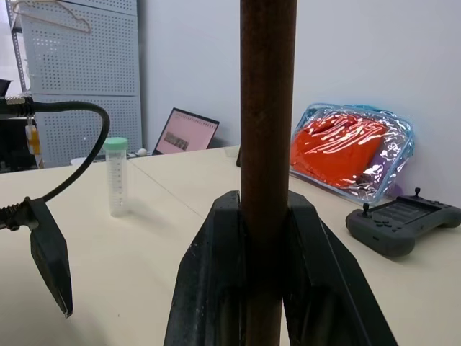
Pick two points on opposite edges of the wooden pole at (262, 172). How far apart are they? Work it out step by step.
Real span ≈ 1.2 cm
Edge pixels: (240, 172), (288, 172)
Span in the image = 288 − 240 = 48 px
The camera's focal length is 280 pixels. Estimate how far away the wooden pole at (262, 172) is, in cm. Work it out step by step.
Distance from the camera = focal length × real span ÷ span in the image = 280 × 1.2 ÷ 48 = 7.0 cm
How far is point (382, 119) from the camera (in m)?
0.60
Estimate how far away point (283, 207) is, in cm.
7.2
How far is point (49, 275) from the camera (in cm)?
17.0
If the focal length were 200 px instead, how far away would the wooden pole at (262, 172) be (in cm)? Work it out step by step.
Distance from the camera = focal length × real span ÷ span in the image = 200 × 1.2 ÷ 48 = 5.0 cm
